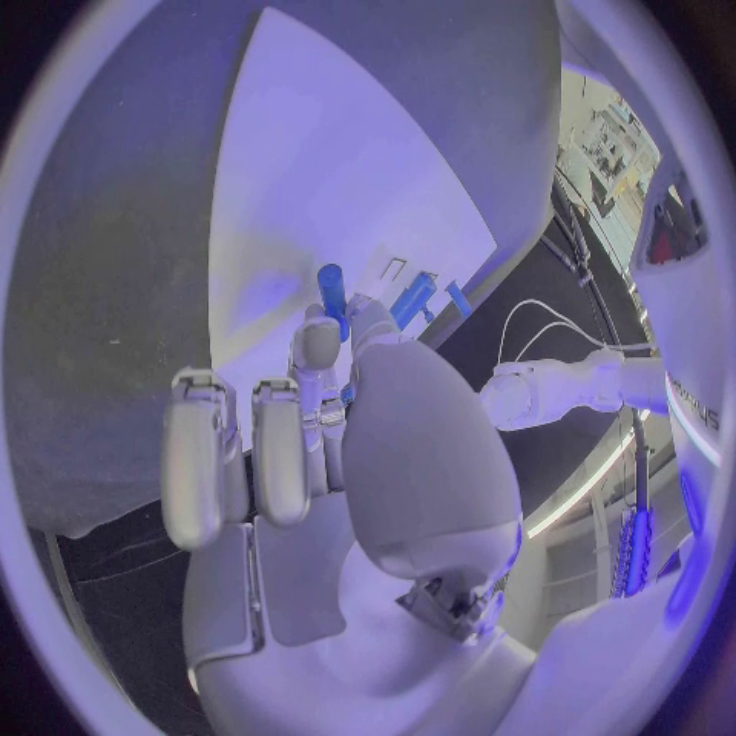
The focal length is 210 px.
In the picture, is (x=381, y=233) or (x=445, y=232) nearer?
(x=381, y=233)

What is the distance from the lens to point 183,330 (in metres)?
0.095

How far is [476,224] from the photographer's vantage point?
195 mm

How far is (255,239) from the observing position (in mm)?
85

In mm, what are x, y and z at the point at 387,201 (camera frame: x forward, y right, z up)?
(112, 16, 82)

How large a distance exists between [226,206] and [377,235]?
0.317 ft

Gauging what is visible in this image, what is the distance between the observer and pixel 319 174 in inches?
3.08

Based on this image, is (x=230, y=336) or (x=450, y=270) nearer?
(x=230, y=336)

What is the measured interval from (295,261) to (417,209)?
9.2 cm

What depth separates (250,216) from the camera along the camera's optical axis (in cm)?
7.5

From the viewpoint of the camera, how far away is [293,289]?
0.126 meters

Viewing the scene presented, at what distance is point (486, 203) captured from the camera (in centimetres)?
17.3

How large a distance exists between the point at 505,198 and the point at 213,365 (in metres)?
0.332

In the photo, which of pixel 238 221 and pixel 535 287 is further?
pixel 535 287

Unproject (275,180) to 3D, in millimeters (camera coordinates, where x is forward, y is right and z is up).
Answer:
(69, -36, 63)

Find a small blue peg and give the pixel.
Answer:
(331, 290)

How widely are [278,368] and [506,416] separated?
39.4 cm

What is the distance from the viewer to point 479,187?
14.6cm
